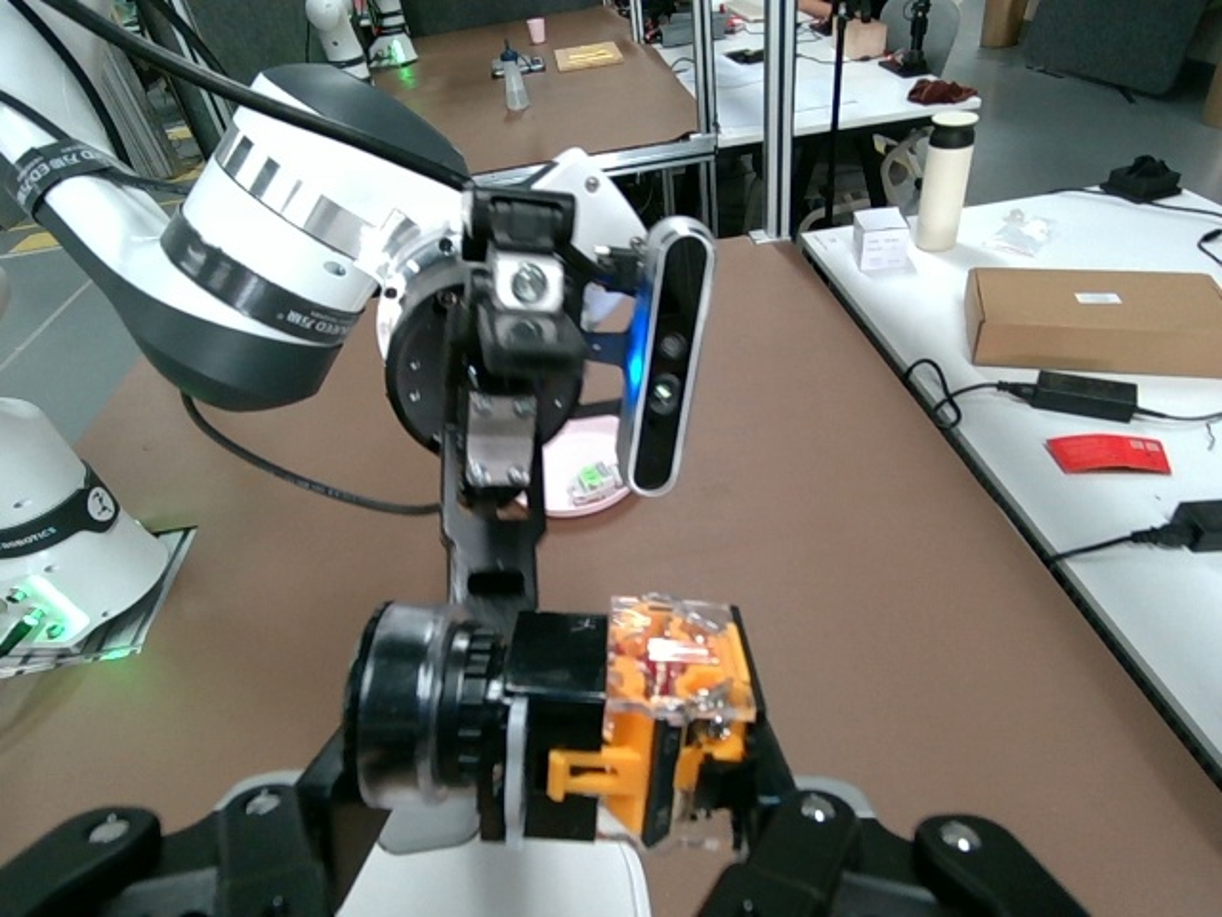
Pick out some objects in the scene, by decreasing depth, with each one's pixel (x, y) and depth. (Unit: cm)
black power adapter: [1148, 178], 132.4 cm
clear plastic bag: [1022, 234], 127.0 cm
small white box: [881, 237], 123.4 cm
brown cardboard box: [1100, 321], 93.9 cm
black power adapter: [1056, 392], 89.9 cm
red packet: [1091, 451], 83.5 cm

